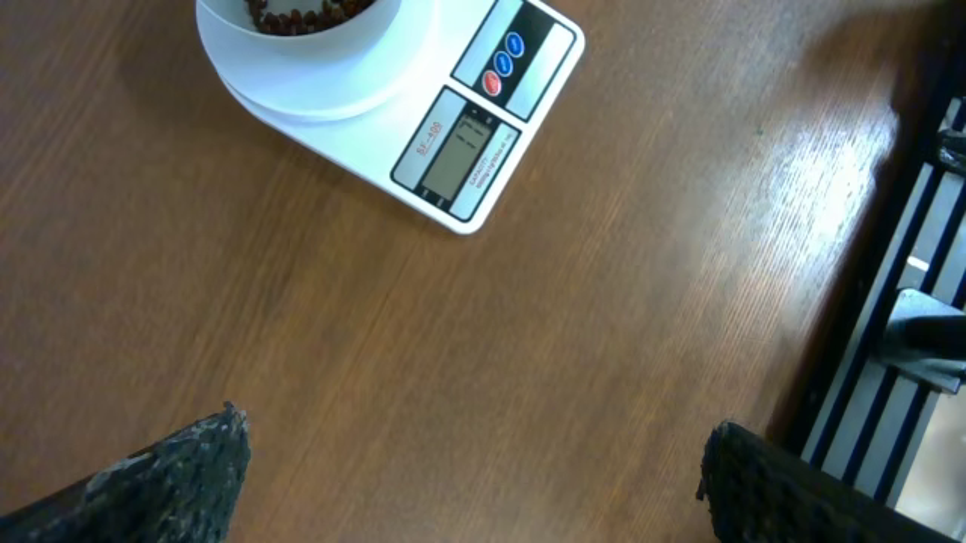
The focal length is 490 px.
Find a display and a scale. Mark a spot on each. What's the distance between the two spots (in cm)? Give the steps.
Display: pixel (455, 163), depth ≈ 29.8 cm
Scale: pixel (417, 103), depth ≈ 29.7 cm
Offset in the image plane ≈ 4.3 cm
Depth offset = 29.8 - 29.7 = 0.1 cm
Straight-line distance = √(offset in the image plane² + depth offset²) = √(4.3² + 0.1²) = 4.3 cm
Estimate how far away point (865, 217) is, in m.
0.314
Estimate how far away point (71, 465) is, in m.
0.298
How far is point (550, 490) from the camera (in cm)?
29.6
